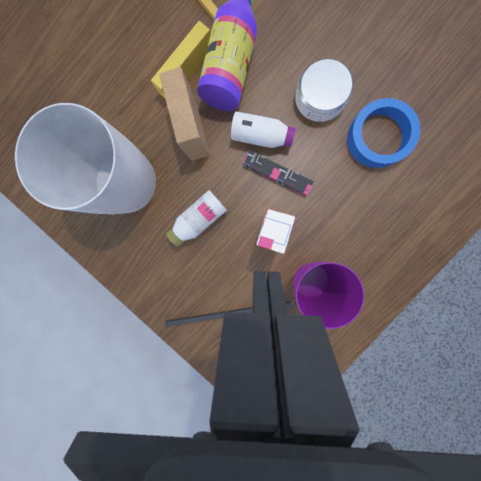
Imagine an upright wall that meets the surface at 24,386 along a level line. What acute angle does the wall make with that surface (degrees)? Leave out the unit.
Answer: 0
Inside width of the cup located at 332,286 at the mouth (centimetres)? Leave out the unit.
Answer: 8.2
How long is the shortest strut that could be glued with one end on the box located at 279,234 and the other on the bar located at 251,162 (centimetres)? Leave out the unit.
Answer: 5.5
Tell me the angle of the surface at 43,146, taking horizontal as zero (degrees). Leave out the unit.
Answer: 89
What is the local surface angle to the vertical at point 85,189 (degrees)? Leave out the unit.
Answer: 7
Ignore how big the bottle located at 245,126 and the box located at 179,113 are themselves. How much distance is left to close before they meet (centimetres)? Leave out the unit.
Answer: 4.4
